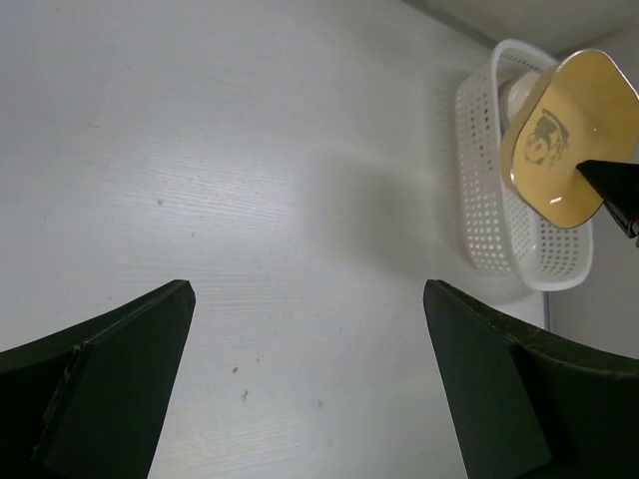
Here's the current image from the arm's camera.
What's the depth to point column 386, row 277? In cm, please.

about 48.6 centimetres

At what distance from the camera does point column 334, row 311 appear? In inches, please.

about 17.3 inches

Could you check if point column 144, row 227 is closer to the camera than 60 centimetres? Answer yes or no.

yes

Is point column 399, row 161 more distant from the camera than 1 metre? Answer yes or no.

no

